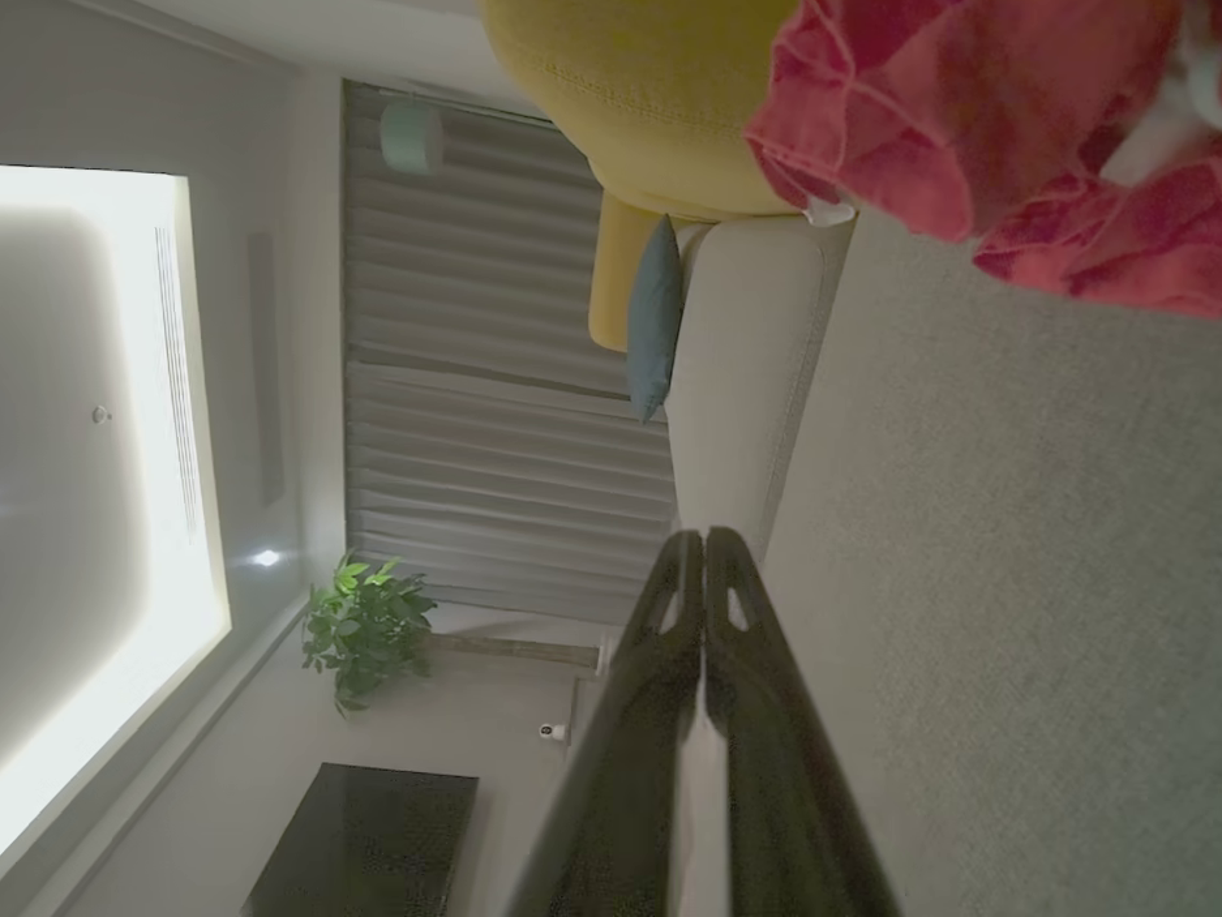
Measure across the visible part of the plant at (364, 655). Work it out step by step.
Actual size: about 73.6 cm
Edge pixels: (358, 710), (374, 572)
Apparent size = sqrt((374 - 358)^2 + (710 - 572)^2) = 139 px
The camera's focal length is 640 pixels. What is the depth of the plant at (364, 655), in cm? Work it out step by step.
Distance from the camera = focal length * actual size / apparent size = 640 * 73.6 / 139 = 338.9 cm
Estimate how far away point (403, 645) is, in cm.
362.0
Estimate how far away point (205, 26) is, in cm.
234.3
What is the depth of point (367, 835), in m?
2.656
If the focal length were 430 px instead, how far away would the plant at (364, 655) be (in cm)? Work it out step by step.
Distance from the camera = focal length * actual size / apparent size = 430 * 73.6 / 139 = 227.7 cm
